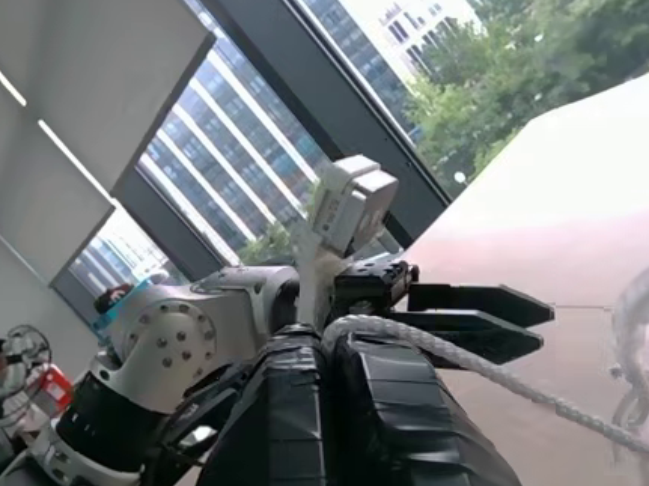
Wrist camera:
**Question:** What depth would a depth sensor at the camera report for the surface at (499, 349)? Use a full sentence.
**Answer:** Along the camera's viewing axis, the surface at (499, 349) is 10.7in out.

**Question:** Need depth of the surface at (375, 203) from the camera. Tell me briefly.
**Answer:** The depth of the surface at (375, 203) is 11.8in.

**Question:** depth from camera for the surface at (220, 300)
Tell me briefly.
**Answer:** The surface at (220, 300) is at a depth of 12.6in.

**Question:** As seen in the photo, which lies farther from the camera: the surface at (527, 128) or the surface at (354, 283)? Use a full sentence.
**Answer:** From the camera's viewpoint, the farther of the surface at (527, 128) and the surface at (354, 283) is the surface at (527, 128).

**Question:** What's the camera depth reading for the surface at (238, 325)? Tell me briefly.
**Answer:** The scene depth at the surface at (238, 325) is 12.7in.

